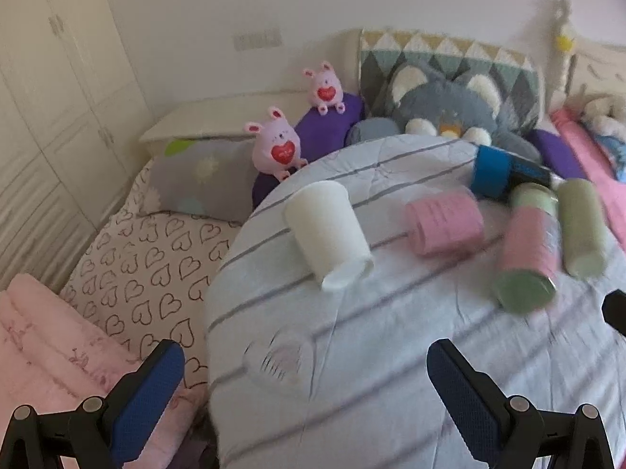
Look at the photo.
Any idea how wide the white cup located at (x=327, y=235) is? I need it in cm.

6.0

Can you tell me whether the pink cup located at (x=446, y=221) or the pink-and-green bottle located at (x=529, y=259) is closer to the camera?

pink-and-green bottle

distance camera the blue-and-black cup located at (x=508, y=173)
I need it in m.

0.278

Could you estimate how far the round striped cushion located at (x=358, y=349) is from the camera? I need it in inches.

9.3

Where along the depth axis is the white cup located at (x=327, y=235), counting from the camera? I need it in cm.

25.3

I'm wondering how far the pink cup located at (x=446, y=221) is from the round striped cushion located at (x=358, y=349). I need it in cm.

14.2

